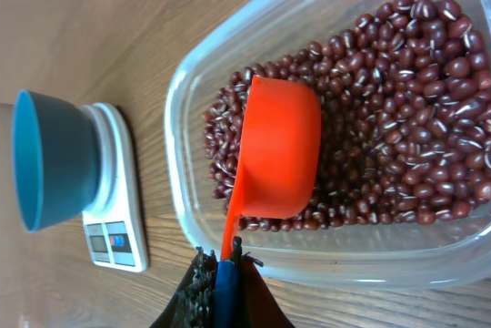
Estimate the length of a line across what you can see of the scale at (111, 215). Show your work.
Physical size ≈ 21.2 cm
Opposite edges: (96, 103), (119, 269)
Size in pixels = √((119 − 96)² + (269 − 103)²) = 168 px
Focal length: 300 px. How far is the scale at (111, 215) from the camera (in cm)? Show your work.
Distance from the camera = focal length × physical size / size in pixels = 300 × 21.2 / 168 = 37.9 cm
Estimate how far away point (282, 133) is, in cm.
10.6
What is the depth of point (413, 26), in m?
0.11
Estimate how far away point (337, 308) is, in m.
0.18
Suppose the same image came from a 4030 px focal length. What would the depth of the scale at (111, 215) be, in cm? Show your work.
Distance from the camera = focal length × physical size / size in pixels = 4030 × 21.2 / 168 = 508.5 cm
